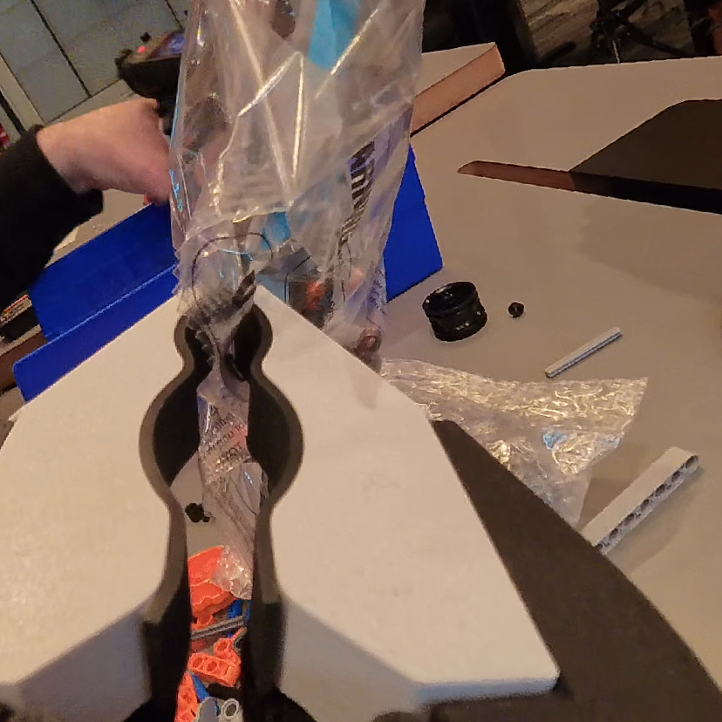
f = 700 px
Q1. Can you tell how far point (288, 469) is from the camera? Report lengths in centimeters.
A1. About 9.2 cm.

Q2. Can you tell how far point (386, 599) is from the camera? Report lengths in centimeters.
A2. About 7.3 cm.

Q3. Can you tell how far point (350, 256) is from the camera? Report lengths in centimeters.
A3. About 13.3 cm.

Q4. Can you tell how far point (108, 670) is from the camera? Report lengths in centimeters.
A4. About 6.5 cm.

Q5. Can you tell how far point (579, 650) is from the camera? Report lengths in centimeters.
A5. About 7.2 cm.

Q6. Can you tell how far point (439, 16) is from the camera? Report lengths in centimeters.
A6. About 238.3 cm.

